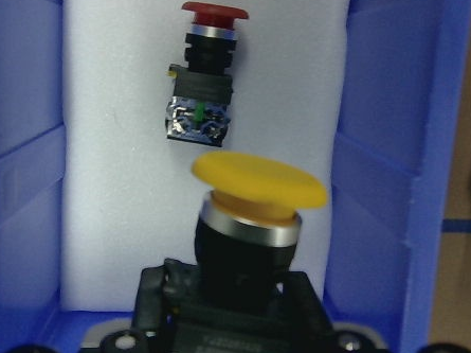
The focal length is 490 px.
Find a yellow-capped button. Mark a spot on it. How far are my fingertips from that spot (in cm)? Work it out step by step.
Where the fingertips would meet: pixel (231, 298), depth ≈ 16.0 cm
Yellow-capped button: pixel (259, 189), depth ≈ 14.4 cm
Forward = object depth − fingertip depth = 14.4 − 16.0 = -1.6 cm
Right of the fingertips ≈ 0.7 cm
Down from the fingertips ≈ -3.8 cm
Total distance = √(forward² + right² + down²) = √((-1.6)² + 0.7² + (-3.8)²) = 4.2 cm
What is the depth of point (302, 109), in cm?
30.8
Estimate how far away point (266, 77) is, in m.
0.306
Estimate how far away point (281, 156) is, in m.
0.312
